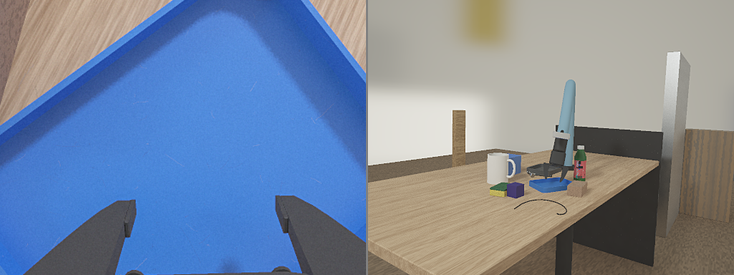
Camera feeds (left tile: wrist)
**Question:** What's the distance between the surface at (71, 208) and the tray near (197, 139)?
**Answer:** Roughly 5.8 cm.

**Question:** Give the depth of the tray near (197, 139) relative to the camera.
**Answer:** Roughly 19.2 cm.

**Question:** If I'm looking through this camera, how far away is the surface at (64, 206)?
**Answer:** Roughly 18.5 cm.

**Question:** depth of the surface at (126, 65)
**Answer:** Roughly 19.1 cm.

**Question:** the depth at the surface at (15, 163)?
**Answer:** Roughly 18.4 cm.

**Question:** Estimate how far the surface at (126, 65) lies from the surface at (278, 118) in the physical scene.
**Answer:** Roughly 6.9 cm.

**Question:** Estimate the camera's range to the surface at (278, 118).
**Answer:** Roughly 19.6 cm.

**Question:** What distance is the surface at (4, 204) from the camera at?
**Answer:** Roughly 18.3 cm.

